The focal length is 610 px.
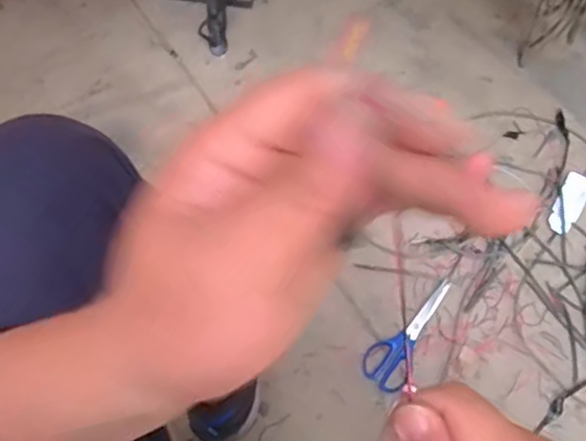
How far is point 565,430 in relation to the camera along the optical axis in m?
0.780

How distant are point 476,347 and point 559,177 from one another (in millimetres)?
269

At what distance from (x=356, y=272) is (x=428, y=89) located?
0.978 ft

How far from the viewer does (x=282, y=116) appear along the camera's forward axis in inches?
6.69

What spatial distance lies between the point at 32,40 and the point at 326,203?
92.4cm

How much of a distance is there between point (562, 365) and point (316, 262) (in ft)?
2.413

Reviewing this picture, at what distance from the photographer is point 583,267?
2.717 feet

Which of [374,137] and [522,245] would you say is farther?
[522,245]

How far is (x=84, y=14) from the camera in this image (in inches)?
37.24

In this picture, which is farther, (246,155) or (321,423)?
(321,423)

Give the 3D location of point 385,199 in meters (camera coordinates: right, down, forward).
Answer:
(0.026, -0.006, 0.168)

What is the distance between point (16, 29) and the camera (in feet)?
3.086

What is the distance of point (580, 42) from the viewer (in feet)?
2.972

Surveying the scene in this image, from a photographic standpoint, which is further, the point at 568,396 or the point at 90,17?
the point at 90,17

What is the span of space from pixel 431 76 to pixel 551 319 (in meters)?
0.386

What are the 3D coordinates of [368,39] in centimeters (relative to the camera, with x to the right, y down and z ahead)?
(11.5, -27.6, 91.3)

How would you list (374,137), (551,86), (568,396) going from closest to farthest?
1. (374,137)
2. (568,396)
3. (551,86)

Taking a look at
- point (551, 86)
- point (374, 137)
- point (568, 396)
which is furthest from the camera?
point (551, 86)

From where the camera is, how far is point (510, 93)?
892mm

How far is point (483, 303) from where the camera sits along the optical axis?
0.827 m

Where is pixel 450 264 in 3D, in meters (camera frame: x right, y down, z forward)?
(0.218, 0.060, 0.835)

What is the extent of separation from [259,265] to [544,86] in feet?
2.789

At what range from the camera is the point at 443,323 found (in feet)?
2.685
